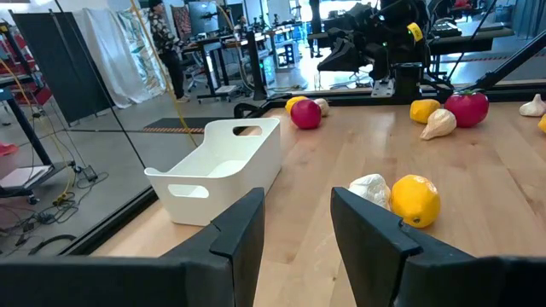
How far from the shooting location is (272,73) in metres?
5.06

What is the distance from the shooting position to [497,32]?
103.9 centimetres

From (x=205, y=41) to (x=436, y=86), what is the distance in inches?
156.66

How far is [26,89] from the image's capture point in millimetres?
2451

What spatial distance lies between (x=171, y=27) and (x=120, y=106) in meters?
1.91

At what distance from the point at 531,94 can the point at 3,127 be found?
5059 mm

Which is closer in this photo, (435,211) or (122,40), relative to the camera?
(435,211)

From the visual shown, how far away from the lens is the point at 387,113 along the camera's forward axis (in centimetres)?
62.7

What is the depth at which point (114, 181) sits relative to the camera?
2469mm

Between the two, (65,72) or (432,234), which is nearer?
(432,234)

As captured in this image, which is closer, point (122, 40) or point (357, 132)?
point (357, 132)

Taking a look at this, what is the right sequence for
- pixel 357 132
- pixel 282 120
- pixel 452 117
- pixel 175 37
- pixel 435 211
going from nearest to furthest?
pixel 435 211 → pixel 452 117 → pixel 357 132 → pixel 282 120 → pixel 175 37

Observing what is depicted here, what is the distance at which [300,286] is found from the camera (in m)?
0.26

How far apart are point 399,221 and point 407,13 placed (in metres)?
0.60

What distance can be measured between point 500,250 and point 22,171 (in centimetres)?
337.3

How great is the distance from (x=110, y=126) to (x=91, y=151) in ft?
3.33

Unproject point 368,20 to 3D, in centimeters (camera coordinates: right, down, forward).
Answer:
(18.1, -26.3, 53.4)

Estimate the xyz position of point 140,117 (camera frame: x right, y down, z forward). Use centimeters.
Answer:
(-215.2, -62.3, 439.0)

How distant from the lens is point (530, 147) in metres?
0.41

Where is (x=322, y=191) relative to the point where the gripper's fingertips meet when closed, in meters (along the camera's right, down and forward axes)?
(0.058, 0.031, 0.285)

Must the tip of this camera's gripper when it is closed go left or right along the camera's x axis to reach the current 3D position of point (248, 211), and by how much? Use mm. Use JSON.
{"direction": "left", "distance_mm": 18}

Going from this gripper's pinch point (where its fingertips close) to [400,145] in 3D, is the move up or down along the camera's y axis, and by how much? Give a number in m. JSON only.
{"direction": "up", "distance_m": 0.038}

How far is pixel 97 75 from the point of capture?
4.62 meters

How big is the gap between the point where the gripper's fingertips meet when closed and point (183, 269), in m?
0.08

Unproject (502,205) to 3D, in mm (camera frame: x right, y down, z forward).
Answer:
(259, 57, 312)

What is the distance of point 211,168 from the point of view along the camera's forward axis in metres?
0.49

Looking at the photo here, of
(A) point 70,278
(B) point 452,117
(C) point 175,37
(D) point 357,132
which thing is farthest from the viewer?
(C) point 175,37
